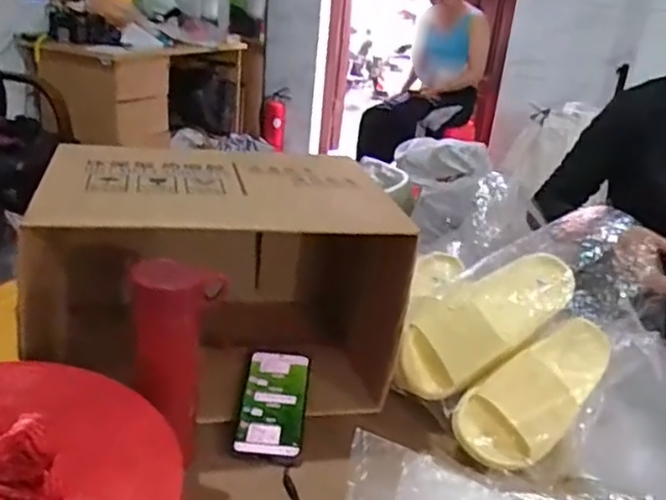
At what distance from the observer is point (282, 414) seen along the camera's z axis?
0.758 m

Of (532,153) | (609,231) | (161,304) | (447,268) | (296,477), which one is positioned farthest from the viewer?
(532,153)

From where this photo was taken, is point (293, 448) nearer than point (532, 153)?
Yes

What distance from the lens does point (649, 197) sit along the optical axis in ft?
4.284

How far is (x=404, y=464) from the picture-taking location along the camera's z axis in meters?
0.578

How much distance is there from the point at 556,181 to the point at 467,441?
2.520ft

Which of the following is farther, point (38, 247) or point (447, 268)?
point (447, 268)

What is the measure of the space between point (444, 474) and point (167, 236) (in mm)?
490

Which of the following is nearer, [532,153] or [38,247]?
[38,247]

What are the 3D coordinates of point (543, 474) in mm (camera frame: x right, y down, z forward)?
(239, 254, 736)

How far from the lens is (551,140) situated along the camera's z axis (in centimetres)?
249.0

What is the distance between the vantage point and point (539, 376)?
0.742m

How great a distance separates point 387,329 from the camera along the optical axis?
802 millimetres

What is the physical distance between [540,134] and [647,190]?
4.206ft

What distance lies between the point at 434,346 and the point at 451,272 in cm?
17.7

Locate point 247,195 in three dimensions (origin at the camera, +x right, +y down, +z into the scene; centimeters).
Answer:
(-9.8, -6.4, 75.1)

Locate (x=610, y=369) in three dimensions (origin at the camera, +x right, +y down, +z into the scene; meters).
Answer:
(0.350, 0.151, 0.820)

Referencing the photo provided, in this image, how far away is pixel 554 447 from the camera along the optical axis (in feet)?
2.449

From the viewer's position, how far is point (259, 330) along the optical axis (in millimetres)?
1128

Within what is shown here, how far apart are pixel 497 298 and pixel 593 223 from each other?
0.532ft

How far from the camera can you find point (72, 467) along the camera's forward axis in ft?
1.660

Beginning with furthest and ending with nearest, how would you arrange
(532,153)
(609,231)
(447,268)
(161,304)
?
(532,153)
(447,268)
(609,231)
(161,304)

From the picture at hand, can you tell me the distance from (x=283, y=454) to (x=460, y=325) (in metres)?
0.257
